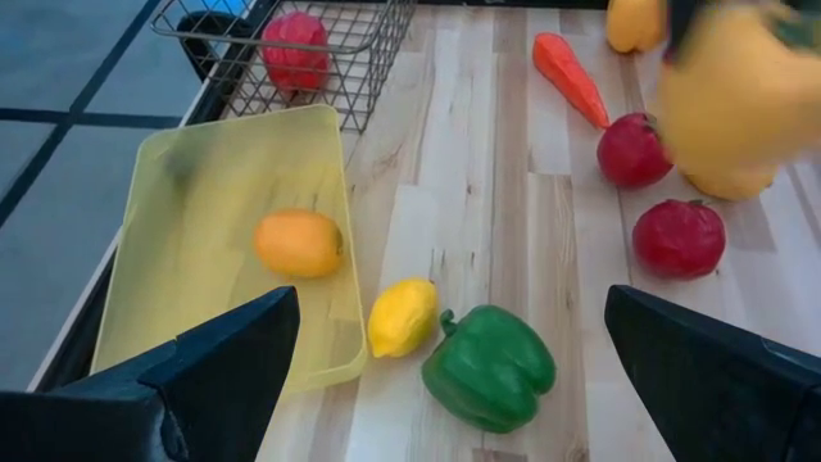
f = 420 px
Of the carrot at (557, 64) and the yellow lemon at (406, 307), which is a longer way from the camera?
the carrot
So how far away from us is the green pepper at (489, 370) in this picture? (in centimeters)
26.3 cm
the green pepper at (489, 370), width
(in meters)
0.074 m
